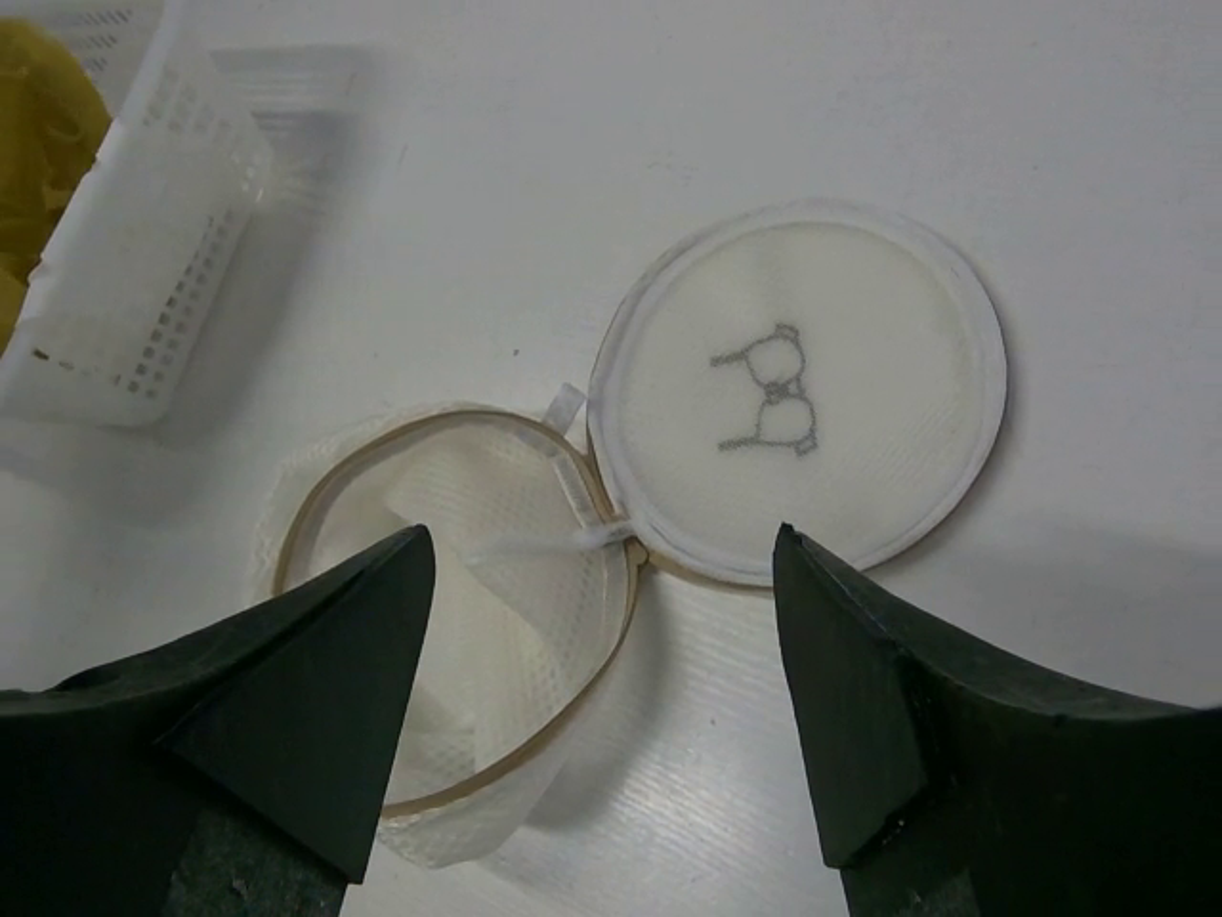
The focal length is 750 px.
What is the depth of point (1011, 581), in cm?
25.0
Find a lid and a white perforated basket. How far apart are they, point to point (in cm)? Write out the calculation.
Lid: at (799, 371), depth: about 29.9 cm
White perforated basket: at (125, 281), depth: about 37.9 cm
Offset in the image plane: about 33.0 cm
Depth offset = 37.9 - 29.9 = 8.0 cm
Distance = sqrt(offset in the image plane^2 + depth offset^2) = sqrt(33.0^2 + 8.0^2) = 34.0 cm
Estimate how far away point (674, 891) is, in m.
0.265
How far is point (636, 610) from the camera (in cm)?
29.9
